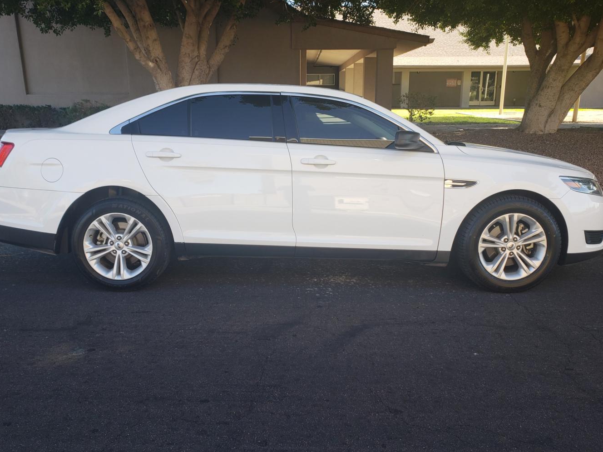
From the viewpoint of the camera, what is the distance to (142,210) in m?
4.68

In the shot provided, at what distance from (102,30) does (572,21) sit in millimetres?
13625

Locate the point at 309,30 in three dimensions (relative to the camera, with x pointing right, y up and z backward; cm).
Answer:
(25, 588, -1620)

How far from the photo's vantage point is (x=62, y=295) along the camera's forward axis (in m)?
4.71

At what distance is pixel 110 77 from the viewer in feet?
57.8

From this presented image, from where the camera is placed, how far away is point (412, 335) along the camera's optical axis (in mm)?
3989

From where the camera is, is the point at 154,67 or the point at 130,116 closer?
the point at 130,116

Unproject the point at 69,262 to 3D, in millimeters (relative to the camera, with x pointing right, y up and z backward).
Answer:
(-2454, -392, -5659)

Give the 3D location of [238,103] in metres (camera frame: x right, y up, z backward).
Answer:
(-0.57, 1.11, -4.86)

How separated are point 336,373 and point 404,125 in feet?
8.01

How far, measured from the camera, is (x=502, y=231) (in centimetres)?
482

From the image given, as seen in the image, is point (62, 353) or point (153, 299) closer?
point (62, 353)

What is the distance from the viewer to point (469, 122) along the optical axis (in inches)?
866

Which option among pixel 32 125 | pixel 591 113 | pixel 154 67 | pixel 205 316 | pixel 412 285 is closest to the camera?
pixel 205 316

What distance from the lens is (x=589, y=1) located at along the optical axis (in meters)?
10.9

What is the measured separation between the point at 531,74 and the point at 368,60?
6.93 m

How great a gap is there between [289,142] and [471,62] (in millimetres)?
32531

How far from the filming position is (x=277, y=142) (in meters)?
4.73

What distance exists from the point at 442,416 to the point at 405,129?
268 centimetres

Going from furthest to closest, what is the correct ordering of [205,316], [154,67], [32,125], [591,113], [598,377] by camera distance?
[591,113], [32,125], [154,67], [205,316], [598,377]

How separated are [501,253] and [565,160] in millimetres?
7168

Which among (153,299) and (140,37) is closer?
(153,299)

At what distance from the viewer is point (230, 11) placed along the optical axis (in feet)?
42.2
